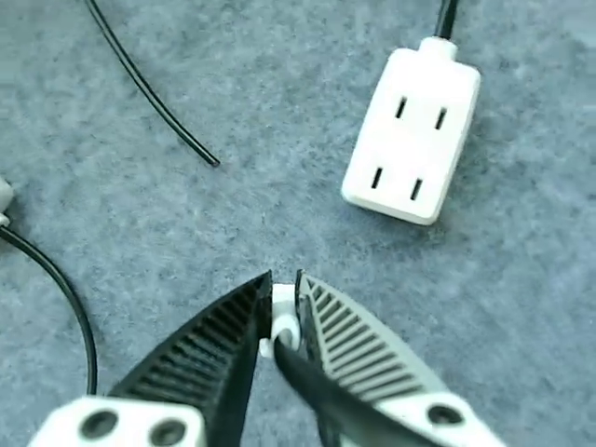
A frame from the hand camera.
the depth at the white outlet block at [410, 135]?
12.4 centimeters.
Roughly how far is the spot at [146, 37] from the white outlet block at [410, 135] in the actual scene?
11.1 centimeters.
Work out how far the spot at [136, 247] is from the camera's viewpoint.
17.0 centimeters.
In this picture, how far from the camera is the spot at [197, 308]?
16.5 centimeters.
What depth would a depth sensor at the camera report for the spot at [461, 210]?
14.0 centimeters.
